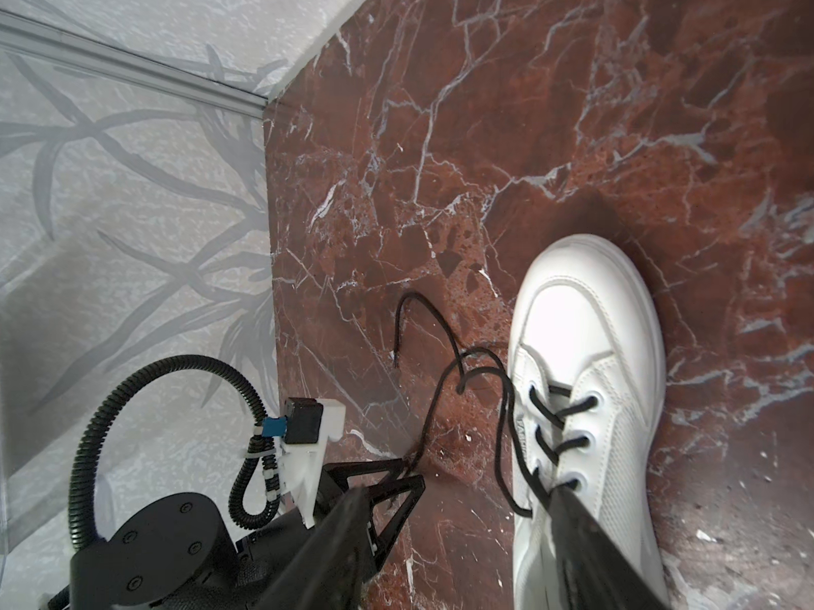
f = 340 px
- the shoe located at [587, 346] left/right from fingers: right: 7.0 cm
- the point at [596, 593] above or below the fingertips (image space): below
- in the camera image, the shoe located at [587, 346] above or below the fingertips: above
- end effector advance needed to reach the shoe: 8.6 cm
